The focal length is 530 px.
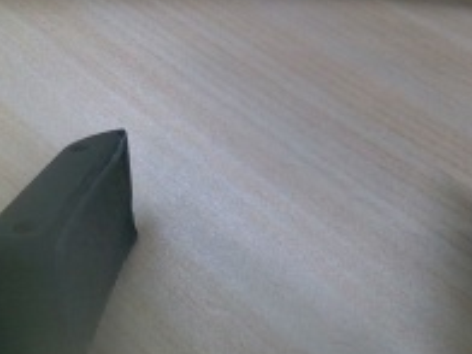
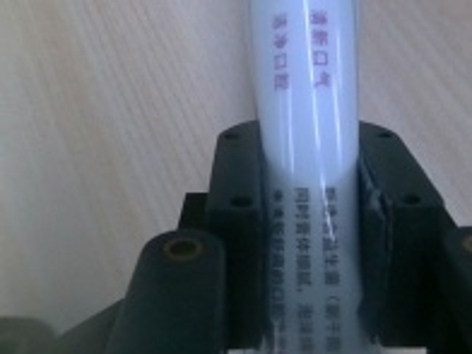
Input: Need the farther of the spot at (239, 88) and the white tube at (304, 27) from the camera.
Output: spot at (239, 88)
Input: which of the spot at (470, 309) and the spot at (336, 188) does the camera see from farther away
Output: spot at (336, 188)
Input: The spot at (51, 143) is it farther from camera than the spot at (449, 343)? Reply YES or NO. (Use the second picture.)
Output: YES.
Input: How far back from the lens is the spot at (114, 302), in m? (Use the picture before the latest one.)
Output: 0.104
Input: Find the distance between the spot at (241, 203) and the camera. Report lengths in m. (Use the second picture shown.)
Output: 0.077
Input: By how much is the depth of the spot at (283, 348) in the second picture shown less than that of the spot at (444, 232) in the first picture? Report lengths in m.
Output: 0.021
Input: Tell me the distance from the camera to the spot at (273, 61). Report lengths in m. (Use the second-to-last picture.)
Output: 0.126
